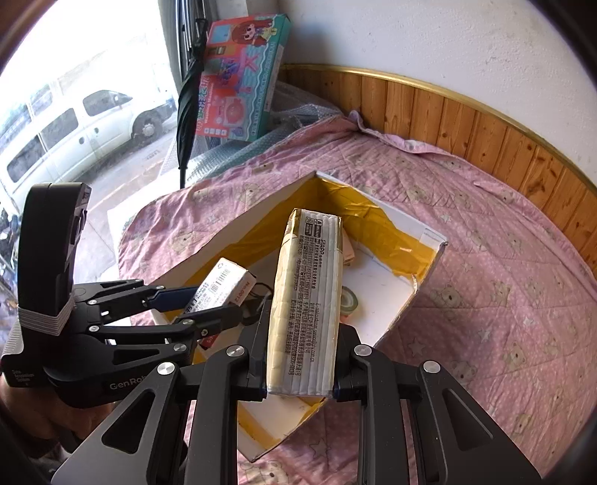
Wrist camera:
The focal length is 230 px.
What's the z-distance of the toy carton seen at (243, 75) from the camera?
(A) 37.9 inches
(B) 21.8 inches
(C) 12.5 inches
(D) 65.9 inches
B
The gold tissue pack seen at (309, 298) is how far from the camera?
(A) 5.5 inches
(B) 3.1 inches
B
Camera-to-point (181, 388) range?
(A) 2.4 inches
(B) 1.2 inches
A
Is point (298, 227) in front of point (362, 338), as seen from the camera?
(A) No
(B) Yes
B
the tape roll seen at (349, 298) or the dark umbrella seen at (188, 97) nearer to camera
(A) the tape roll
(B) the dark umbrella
A
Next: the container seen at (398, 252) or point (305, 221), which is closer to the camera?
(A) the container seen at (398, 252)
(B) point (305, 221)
B
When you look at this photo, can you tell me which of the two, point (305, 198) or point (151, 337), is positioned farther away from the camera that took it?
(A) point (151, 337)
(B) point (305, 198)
B
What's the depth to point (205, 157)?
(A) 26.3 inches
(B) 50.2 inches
A
